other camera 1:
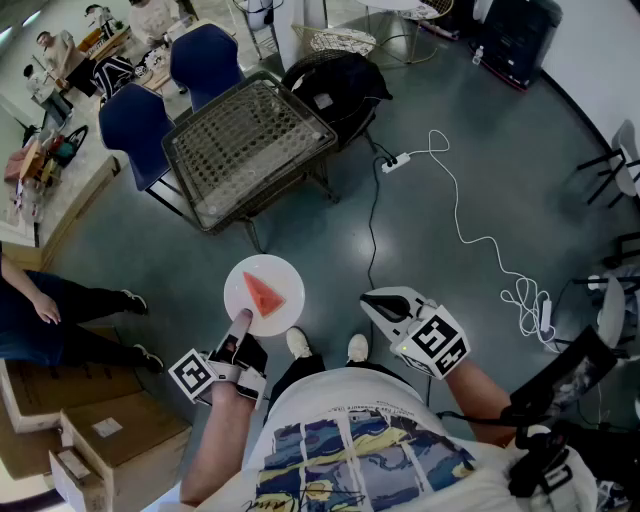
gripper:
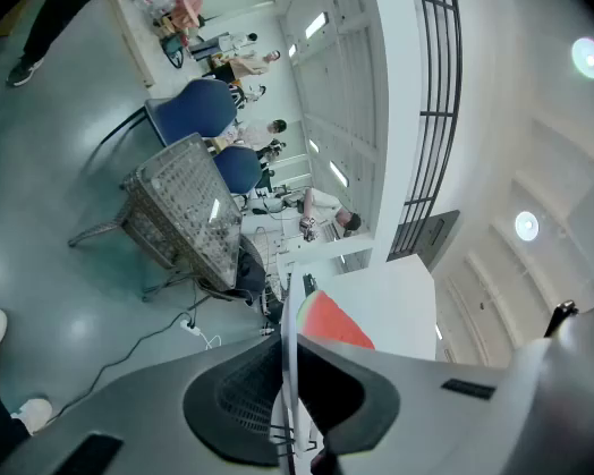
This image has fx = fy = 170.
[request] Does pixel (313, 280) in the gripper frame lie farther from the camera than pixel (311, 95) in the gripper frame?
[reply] No.
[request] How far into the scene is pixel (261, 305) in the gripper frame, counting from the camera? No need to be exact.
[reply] 2.9 meters.
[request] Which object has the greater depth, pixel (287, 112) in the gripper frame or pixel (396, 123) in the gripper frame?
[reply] Pixel (287, 112) in the gripper frame.
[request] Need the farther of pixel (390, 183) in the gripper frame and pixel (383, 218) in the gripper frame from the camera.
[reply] Pixel (383, 218) in the gripper frame.
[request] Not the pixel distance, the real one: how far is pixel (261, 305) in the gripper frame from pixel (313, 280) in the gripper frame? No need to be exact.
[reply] 1.1 meters.
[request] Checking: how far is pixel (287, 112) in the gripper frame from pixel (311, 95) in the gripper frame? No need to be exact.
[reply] 1.3 meters.
